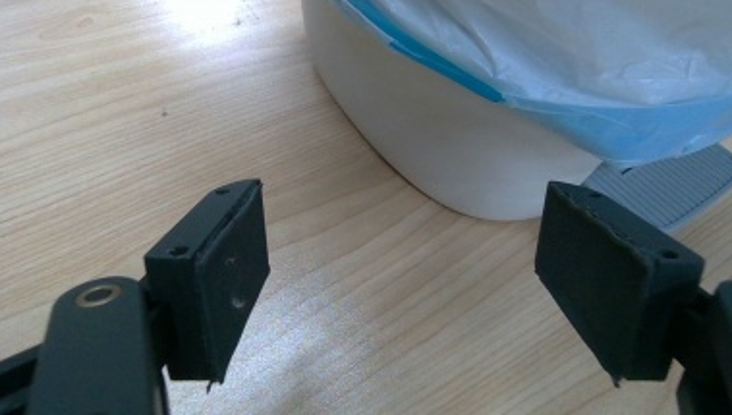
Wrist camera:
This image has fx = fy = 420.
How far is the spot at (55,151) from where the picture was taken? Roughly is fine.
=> 0.19 m
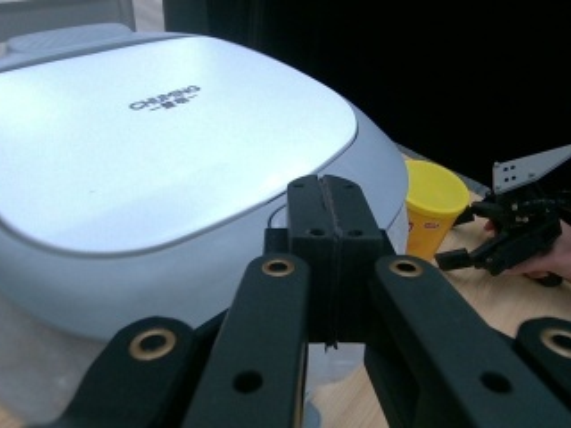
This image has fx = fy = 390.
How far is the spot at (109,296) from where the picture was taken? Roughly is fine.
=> 0.11 m
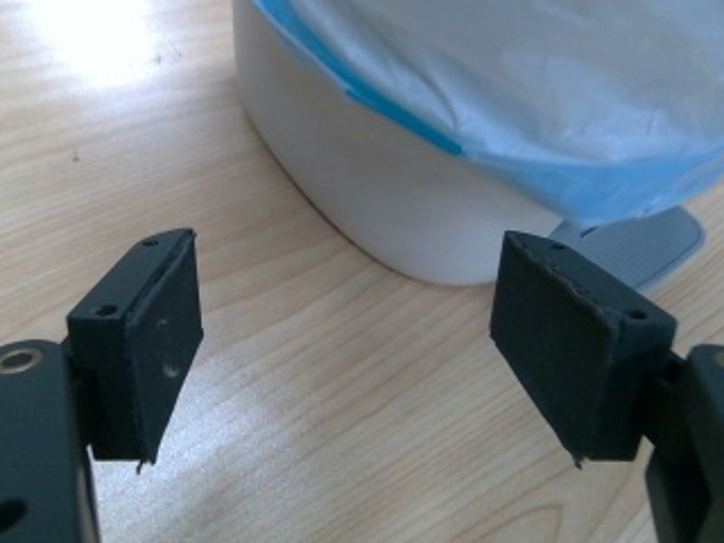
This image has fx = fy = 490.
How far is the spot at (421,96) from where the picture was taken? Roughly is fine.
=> 0.11 m
